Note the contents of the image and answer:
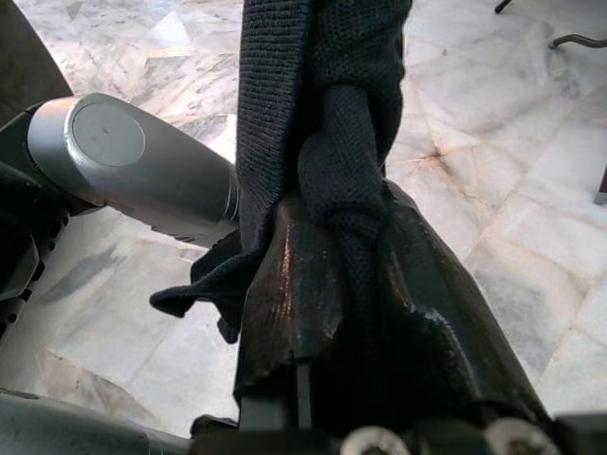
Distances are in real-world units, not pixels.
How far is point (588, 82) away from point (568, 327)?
2.424 ft

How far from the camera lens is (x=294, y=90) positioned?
0.243 ft

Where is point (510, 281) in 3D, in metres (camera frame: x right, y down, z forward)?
(0.460, 0.134, 0.852)

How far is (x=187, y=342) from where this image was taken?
88.9cm

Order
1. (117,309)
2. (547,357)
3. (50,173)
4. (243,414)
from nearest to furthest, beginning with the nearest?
(243,414)
(50,173)
(547,357)
(117,309)

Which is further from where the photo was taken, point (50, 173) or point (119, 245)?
point (119, 245)

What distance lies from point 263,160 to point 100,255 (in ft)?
3.625

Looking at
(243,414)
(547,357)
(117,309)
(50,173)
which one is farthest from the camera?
(117,309)

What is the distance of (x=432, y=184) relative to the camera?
3.279ft

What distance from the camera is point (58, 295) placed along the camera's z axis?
0.993 meters

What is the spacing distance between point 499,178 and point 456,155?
12.3 centimetres

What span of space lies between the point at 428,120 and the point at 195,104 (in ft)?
2.369

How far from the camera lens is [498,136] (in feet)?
3.399

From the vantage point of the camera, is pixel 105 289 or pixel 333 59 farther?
pixel 105 289

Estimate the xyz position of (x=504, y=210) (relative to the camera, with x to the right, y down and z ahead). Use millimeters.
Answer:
(486, -25, 929)

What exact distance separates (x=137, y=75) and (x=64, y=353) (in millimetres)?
936

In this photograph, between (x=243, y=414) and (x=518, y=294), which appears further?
(x=518, y=294)

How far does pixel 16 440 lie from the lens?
0.209 meters

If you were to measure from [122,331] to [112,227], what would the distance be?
12.26 inches

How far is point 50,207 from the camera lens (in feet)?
0.883

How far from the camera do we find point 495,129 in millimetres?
1050

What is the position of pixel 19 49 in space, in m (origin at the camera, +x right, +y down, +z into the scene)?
(-0.704, -0.422, 0.937)

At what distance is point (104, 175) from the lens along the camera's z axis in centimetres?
27.0
